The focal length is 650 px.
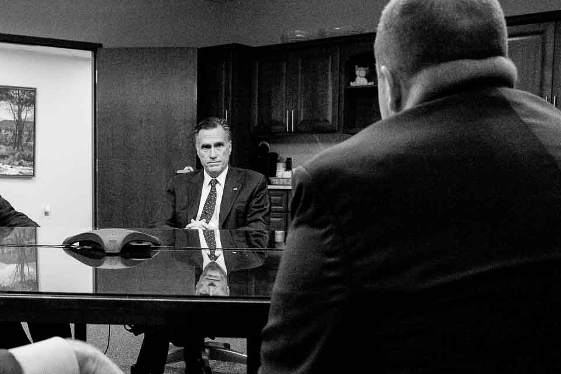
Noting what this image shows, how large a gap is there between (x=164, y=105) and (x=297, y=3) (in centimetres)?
170

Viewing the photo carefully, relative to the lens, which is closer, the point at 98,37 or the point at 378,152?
the point at 378,152

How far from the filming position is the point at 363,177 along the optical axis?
0.88 meters

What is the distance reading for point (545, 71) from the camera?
540 cm

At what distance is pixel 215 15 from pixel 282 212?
237 cm

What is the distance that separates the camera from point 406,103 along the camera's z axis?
42.0 inches

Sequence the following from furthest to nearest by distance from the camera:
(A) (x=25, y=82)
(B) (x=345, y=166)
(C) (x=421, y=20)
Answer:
1. (A) (x=25, y=82)
2. (C) (x=421, y=20)
3. (B) (x=345, y=166)

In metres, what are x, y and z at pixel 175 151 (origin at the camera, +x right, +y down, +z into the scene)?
(-0.99, -0.34, 6.16)

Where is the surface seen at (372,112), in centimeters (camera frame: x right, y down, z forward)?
(80, -66, 625)

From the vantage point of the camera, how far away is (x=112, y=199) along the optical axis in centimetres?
615

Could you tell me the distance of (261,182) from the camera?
3.87 m

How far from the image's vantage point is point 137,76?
617 cm

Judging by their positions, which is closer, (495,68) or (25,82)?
(495,68)

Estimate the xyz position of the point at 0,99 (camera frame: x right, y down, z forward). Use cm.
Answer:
(-292, -93, 660)

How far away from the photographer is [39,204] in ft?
22.2

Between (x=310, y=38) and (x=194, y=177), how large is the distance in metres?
2.69

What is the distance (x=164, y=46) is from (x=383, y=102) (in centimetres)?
580

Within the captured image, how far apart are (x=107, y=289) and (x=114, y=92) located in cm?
516

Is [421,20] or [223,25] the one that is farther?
[223,25]

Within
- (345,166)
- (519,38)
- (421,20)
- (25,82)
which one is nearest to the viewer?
(345,166)

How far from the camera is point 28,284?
1.30 m

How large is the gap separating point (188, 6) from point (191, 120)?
1.41 meters

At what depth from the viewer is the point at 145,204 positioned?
6142 millimetres
